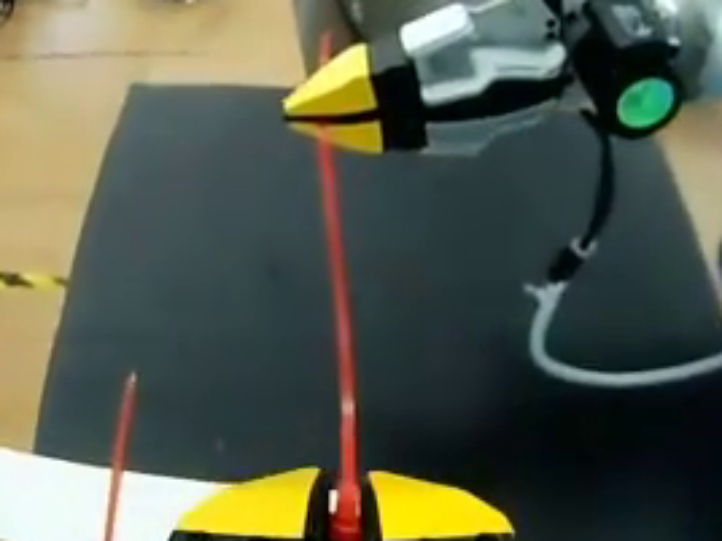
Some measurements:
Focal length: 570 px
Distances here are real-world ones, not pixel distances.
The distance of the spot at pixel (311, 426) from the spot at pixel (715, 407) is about 40 centimeters.
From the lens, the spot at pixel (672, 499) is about 44 centimeters away.
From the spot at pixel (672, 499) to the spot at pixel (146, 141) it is 65 centimeters.
